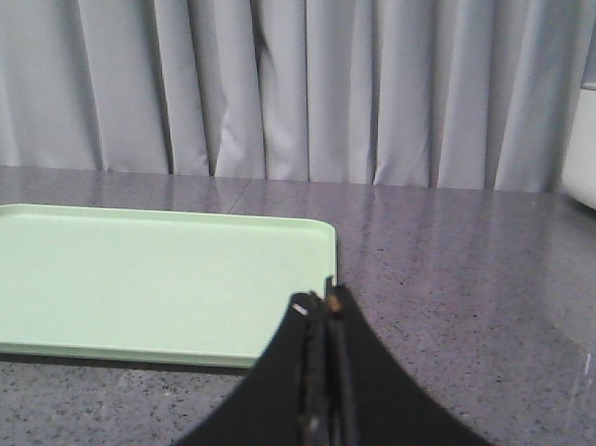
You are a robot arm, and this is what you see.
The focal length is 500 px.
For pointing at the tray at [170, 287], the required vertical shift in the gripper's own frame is down.
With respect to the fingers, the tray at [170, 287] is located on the left.
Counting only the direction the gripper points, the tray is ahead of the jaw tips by 0.247 m.
